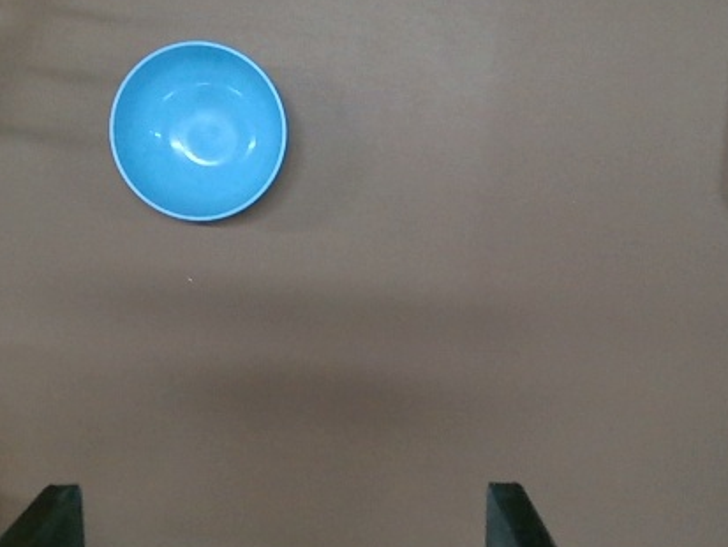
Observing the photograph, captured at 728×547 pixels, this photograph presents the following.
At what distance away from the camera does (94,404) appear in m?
0.59

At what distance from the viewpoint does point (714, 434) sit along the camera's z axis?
614 mm

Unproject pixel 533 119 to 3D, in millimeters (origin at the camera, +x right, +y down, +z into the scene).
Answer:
(139, -127, 562)

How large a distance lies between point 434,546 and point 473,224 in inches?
11.34

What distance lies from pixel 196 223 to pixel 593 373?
0.36m

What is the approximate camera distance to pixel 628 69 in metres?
0.56

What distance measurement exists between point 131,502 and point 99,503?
29mm

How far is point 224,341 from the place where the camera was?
584mm

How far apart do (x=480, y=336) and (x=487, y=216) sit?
10.2cm

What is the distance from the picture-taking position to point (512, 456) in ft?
2.00

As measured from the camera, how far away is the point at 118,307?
1.888 feet

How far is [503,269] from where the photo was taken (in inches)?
22.91

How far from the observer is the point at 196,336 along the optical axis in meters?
0.58

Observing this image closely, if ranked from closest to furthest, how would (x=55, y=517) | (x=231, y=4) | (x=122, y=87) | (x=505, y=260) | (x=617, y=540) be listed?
(x=55, y=517)
(x=122, y=87)
(x=231, y=4)
(x=505, y=260)
(x=617, y=540)

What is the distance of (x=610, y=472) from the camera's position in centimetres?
61.6

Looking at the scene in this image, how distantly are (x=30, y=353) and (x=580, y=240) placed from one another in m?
0.48

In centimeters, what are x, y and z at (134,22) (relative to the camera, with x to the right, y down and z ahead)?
(-18.6, -20.4, 53.6)

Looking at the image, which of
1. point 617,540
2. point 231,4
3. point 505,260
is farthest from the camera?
point 617,540

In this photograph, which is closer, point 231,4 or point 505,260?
point 231,4

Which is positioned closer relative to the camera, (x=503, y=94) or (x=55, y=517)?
(x=55, y=517)

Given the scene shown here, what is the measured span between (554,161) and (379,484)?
0.32m

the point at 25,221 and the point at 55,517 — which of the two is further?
the point at 25,221

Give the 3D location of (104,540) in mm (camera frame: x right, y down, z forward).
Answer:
(-233, 239, 611)
